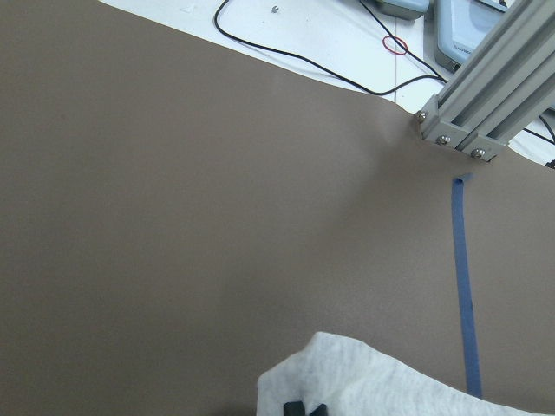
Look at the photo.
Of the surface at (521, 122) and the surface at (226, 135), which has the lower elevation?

The surface at (226, 135).

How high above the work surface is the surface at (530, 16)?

Approximately 11.5cm.

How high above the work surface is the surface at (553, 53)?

Approximately 10.0cm.

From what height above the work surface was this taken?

Approximately 20.9cm.

